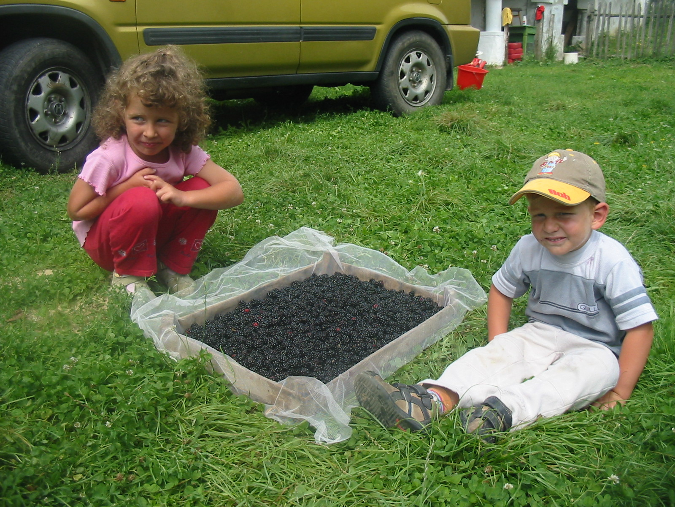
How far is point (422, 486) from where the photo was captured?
1.92 metres

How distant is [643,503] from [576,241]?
0.93 m

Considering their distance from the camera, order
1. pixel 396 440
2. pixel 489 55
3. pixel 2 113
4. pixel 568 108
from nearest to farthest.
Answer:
1. pixel 396 440
2. pixel 2 113
3. pixel 568 108
4. pixel 489 55

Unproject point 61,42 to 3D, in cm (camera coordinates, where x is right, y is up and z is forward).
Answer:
(-214, 164, 488)

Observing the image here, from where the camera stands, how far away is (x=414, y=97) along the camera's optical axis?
7371mm

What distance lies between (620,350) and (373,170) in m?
3.01

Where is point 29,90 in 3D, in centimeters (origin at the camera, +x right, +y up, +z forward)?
(-230, 122, 470)

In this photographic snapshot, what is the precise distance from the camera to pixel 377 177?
194 inches

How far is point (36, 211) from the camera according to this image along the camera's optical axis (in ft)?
13.7

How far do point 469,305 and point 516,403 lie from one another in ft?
2.76

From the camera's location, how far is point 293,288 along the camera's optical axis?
3.13 metres

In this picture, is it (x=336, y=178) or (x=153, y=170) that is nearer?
(x=153, y=170)

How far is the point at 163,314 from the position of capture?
275cm

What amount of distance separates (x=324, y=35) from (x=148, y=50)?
1.89m

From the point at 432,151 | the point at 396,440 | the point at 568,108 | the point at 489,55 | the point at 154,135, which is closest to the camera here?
the point at 396,440

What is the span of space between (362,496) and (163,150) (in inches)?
79.0

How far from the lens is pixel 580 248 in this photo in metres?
2.38

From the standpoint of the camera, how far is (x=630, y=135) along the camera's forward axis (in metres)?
5.91

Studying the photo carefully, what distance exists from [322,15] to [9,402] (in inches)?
203

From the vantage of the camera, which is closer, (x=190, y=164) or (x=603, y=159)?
(x=190, y=164)

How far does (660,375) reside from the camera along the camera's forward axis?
7.94 ft

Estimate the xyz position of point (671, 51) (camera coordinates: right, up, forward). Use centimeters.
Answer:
(826, 498, 1549)

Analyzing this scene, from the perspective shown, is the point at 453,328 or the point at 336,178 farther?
the point at 336,178
